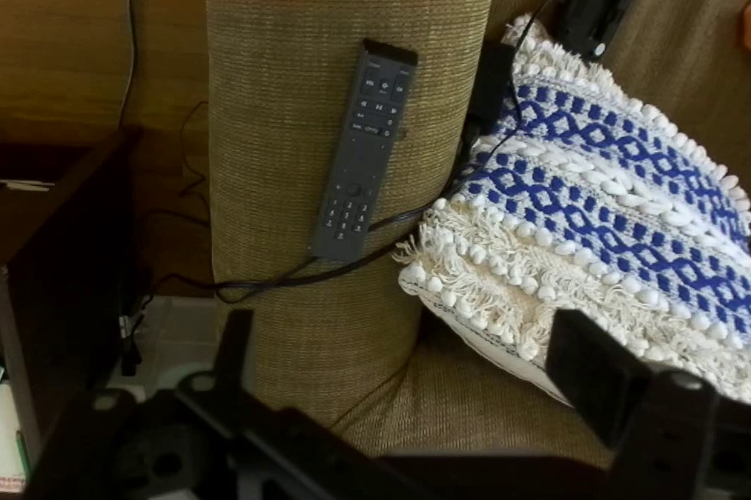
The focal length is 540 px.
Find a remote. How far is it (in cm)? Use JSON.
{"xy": [367, 151], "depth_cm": 43.7}
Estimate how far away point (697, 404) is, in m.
0.107
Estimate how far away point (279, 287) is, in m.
0.517
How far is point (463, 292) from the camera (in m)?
0.485
